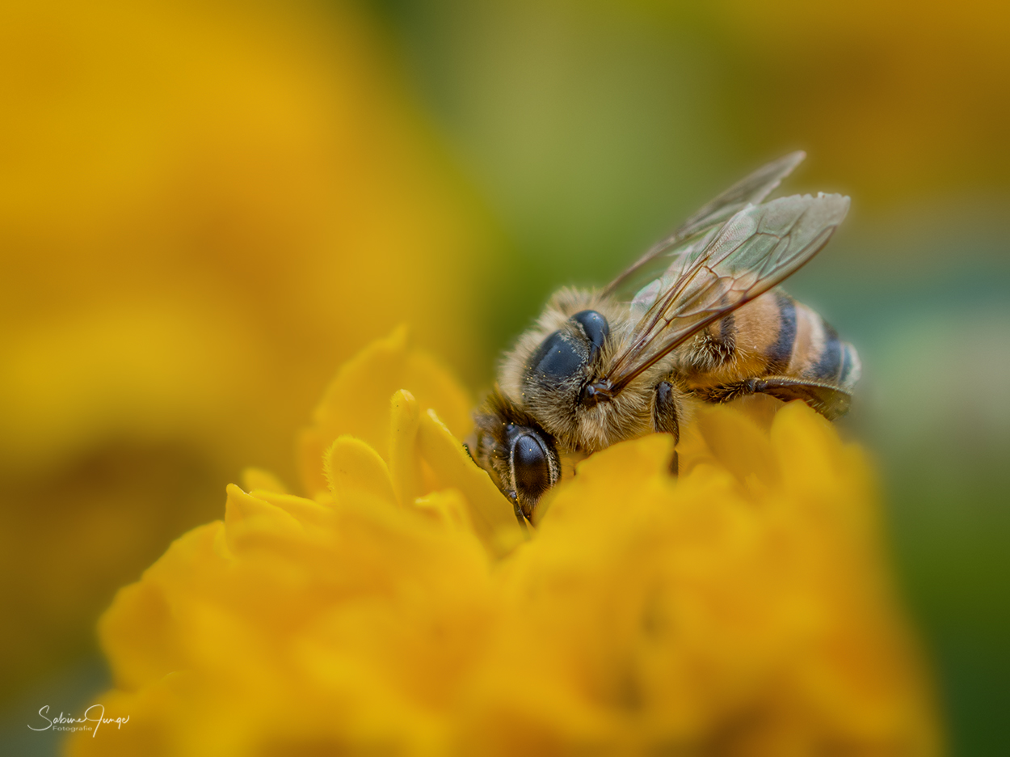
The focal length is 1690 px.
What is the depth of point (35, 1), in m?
0.078
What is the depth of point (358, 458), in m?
0.050
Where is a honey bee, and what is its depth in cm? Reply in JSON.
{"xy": [671, 340], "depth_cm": 5.8}
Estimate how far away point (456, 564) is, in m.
0.045
